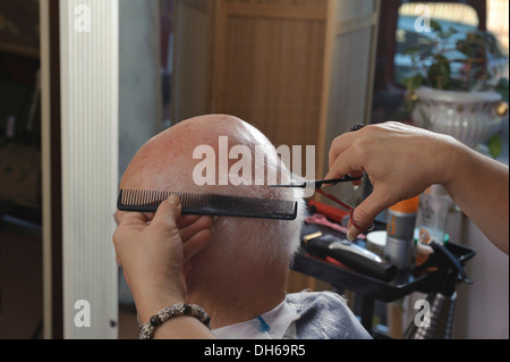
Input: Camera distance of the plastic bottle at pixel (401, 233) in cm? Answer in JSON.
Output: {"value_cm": 138.6}
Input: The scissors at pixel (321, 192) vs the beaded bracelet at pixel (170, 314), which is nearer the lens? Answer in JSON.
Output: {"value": "beaded bracelet"}
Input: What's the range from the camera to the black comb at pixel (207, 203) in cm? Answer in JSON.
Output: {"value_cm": 86.2}
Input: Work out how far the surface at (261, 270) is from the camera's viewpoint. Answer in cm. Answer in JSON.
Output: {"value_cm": 93.6}
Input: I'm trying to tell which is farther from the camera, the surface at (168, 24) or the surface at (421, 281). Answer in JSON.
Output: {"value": "surface at (168, 24)"}
